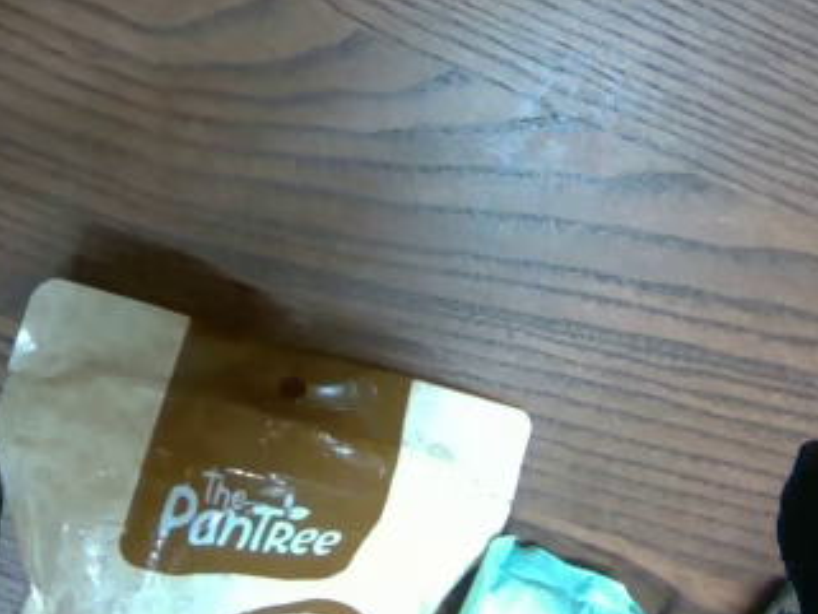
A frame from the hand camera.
Which ways, and how much each, should the gripper shift so its fingertips land on the tan PanTree pouch at (261, 487)? I need it in metres.
left: 0.032 meters, down: 0.102 meters, forward: 0.096 meters
